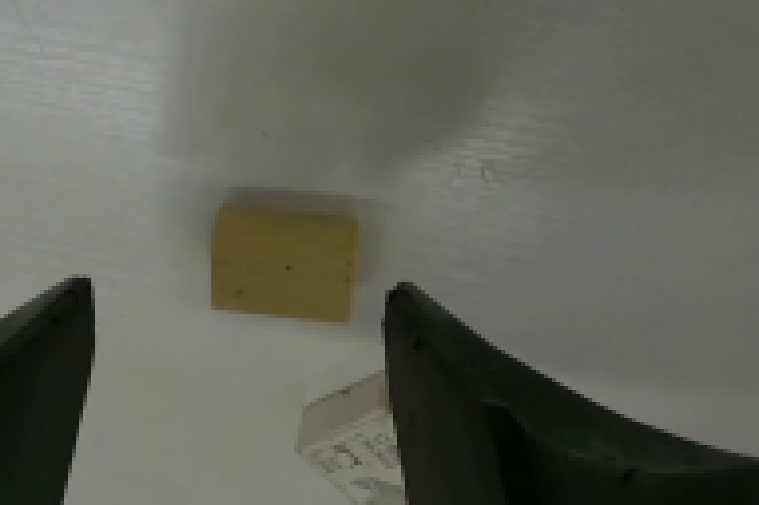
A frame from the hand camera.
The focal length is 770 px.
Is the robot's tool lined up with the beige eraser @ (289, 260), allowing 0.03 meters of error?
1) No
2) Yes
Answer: 2
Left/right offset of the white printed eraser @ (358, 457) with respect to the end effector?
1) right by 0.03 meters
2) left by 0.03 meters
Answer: 1
